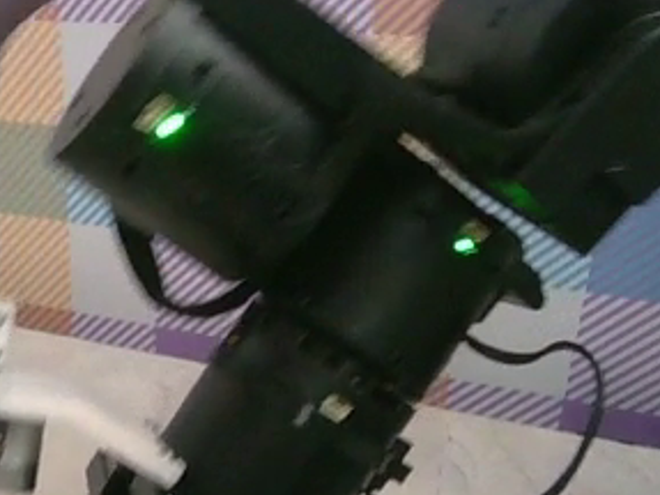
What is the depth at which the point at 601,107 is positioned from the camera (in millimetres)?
220

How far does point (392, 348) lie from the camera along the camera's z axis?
0.234 meters

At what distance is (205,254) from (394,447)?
0.248 ft

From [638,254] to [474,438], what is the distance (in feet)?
0.592

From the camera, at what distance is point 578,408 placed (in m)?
0.739

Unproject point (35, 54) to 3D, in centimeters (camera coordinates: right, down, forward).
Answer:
(-25.5, -16.8, 77.1)

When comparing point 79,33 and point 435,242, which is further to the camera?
point 79,33

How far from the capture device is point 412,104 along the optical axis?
8.84 inches

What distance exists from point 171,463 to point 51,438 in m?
0.395

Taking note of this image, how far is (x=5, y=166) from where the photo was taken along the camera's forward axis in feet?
2.661

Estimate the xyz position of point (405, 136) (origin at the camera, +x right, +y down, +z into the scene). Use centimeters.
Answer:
(1.8, -2.8, 24.1)

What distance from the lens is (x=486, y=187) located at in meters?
0.233

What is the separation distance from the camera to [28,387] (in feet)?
0.727

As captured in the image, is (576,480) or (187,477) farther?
(576,480)

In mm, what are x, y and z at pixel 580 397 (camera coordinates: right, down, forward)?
(191, 118, 736)

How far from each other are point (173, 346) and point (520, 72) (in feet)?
2.070

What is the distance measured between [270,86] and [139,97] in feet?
0.102

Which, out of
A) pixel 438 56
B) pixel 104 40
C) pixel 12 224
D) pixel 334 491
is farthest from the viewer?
pixel 12 224

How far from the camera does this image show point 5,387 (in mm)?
217

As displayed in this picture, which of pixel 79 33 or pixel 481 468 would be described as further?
pixel 79 33

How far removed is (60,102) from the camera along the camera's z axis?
0.778 metres

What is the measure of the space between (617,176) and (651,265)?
49.6cm

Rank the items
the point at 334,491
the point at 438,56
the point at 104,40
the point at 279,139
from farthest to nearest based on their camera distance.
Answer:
the point at 104,40 → the point at 438,56 → the point at 334,491 → the point at 279,139
